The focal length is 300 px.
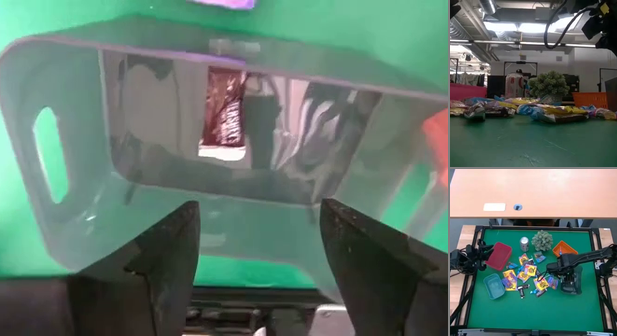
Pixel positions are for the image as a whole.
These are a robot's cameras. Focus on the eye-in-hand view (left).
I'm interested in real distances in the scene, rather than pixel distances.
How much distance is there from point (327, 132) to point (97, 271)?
18.3 cm

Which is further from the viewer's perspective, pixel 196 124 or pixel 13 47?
pixel 196 124

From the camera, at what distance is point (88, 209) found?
0.20 metres

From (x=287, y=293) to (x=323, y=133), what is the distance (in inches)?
7.33

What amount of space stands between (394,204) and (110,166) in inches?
8.96

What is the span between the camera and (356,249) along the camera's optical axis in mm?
81

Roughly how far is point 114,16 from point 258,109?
10.2cm

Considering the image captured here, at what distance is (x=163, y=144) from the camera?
222 millimetres

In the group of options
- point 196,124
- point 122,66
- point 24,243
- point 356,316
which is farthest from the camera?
point 24,243

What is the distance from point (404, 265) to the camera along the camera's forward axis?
6.3cm

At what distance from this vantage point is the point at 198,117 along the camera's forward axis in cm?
20.7

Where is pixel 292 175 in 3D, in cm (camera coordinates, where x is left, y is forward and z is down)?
(-5.2, 23.2, 0.6)

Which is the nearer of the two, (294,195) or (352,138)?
(352,138)

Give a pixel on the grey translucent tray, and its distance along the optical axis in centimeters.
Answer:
[165,173], 23.6 centimeters

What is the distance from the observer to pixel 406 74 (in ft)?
0.60

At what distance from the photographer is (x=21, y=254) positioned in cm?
30.7

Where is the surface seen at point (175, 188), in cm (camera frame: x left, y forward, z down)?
(3.9, 24.5, 1.6)

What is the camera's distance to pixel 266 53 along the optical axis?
135 millimetres
